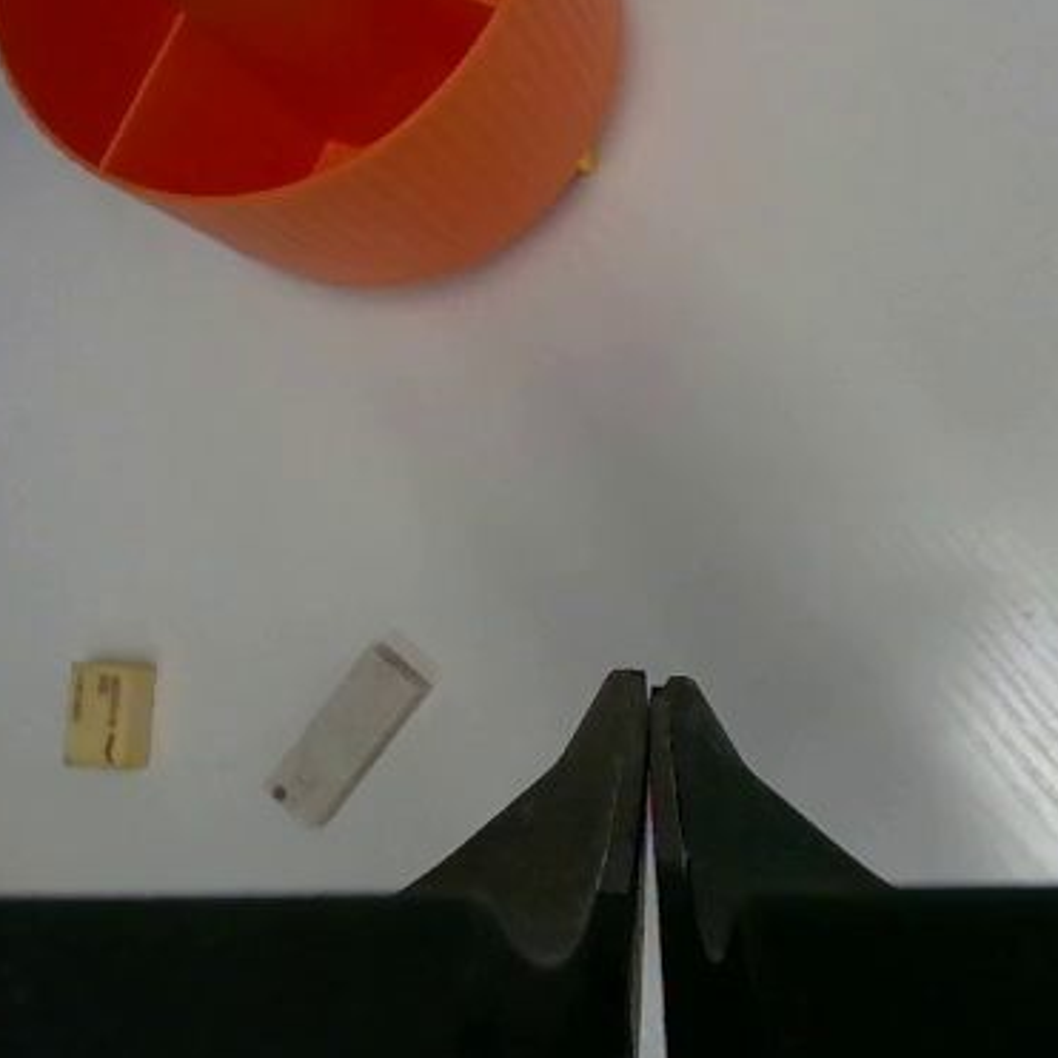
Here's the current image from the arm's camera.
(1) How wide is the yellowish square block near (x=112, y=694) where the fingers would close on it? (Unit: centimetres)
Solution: 2.4 centimetres
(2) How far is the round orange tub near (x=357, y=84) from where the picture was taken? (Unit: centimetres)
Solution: 29.1 centimetres
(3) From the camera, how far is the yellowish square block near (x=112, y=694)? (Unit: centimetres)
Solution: 34.5 centimetres
